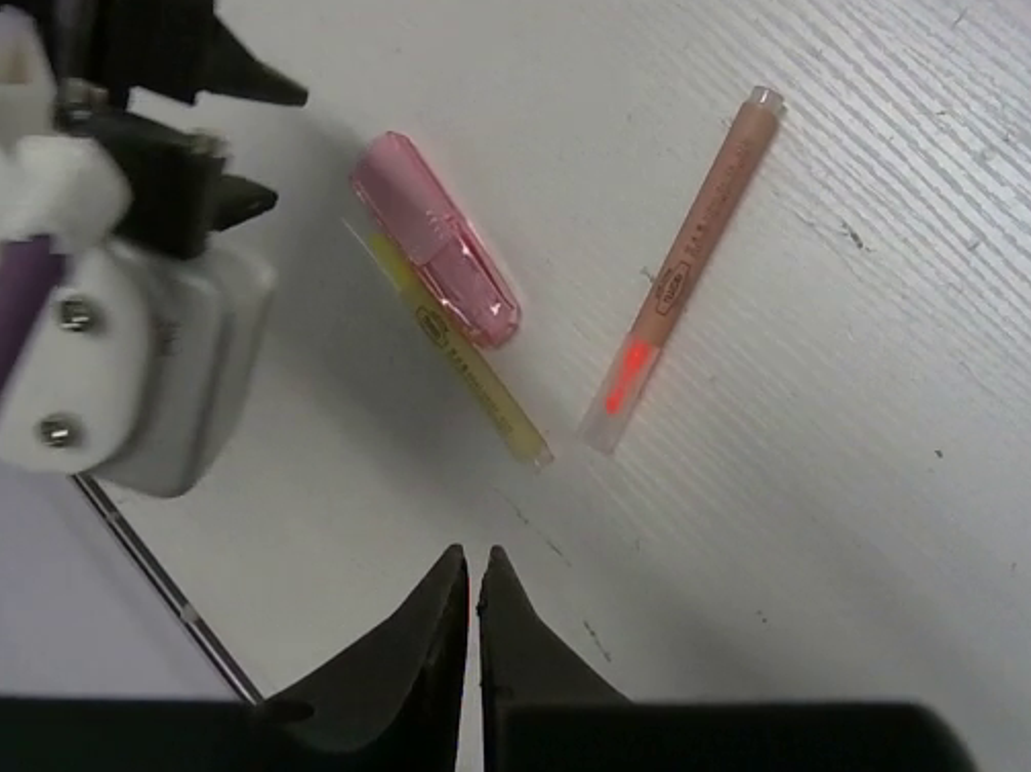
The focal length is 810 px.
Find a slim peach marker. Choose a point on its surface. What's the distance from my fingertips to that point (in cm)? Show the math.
Where the fingertips would meet: pixel (474, 564), depth ≈ 14.9 cm
Slim peach marker: pixel (747, 140), depth ≈ 23.4 cm
Forward = object depth - fingertip depth = 23.4 - 14.9 = 8.5 cm
Right of the fingertips ≈ 7.6 cm
Down from the fingertips ≈ -11.5 cm
Straight-line distance = sqrt(forward^2 + right^2 + down^2) = sqrt(8.5^2 + 7.6^2 + (-11.5)^2) = 16.2 cm
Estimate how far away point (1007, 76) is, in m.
0.210
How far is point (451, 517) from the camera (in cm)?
30.3
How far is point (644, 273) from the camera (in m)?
0.259
